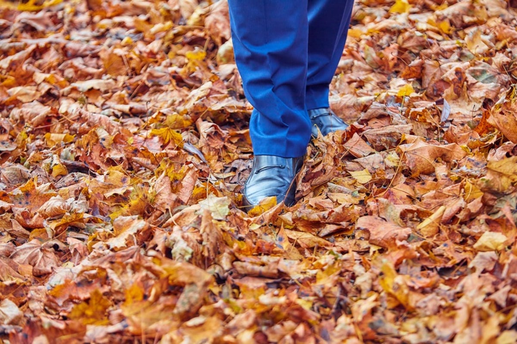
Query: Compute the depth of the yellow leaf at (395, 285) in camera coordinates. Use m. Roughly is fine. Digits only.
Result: 1.3
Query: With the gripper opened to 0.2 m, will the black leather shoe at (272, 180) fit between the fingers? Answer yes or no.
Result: yes
